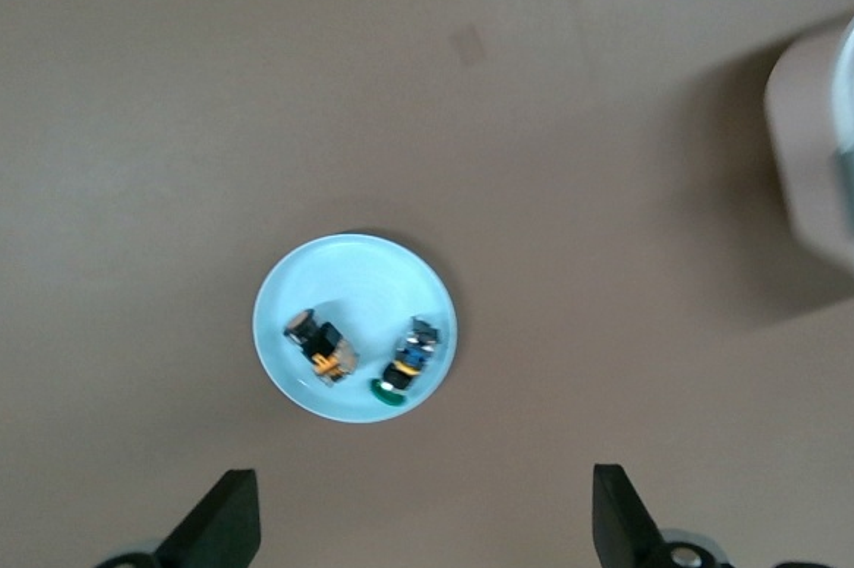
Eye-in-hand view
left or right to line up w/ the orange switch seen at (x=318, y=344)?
Left.

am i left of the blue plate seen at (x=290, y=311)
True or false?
False.

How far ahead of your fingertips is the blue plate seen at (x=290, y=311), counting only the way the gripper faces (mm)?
Approximately 370 millimeters.

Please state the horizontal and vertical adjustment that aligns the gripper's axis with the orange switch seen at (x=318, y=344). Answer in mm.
Left by 121 millimeters, then down by 39 millimeters.

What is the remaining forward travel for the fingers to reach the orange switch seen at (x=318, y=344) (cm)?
Approximately 34 centimeters.

